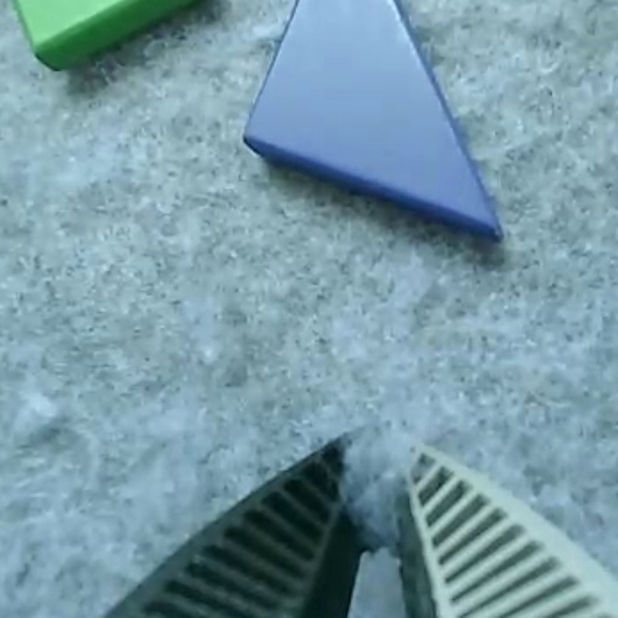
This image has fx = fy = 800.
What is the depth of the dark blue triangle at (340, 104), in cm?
13.1
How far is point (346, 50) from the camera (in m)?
0.13
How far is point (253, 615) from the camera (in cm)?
9.2
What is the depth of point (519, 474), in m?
0.13
